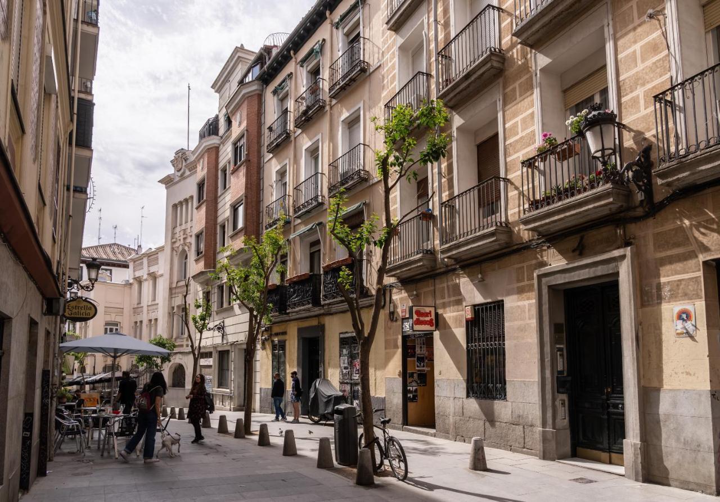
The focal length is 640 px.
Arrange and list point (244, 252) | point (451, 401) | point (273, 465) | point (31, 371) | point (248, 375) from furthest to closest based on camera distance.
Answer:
point (244, 252) > point (248, 375) > point (451, 401) > point (273, 465) > point (31, 371)

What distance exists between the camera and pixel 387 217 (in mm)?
10227

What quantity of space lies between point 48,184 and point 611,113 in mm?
8987

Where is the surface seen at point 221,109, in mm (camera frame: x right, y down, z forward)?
(-7559, -7697, 34656)

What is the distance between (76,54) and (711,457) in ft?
48.3

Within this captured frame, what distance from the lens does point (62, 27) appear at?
10625mm

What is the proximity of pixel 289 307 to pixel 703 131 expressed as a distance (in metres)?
16.2

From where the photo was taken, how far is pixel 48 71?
933 cm

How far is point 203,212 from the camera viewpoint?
33938mm

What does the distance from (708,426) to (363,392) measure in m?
4.91

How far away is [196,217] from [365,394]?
2707 centimetres

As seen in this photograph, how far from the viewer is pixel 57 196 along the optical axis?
1325 cm

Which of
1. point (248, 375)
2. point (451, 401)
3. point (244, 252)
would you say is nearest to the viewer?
point (451, 401)

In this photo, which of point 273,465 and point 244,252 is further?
point 244,252

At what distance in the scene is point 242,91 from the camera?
93.9 ft

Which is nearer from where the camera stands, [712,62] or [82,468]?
[712,62]

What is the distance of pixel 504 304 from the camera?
12484 millimetres

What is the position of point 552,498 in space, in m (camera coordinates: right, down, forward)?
(2.48, 3.20, 8.21)

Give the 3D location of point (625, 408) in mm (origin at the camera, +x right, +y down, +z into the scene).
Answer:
(3908, 2329, 9367)

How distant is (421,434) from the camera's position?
593 inches

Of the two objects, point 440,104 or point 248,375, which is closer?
point 440,104

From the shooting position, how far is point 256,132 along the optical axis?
28.1 m

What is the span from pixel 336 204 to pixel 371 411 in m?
3.84
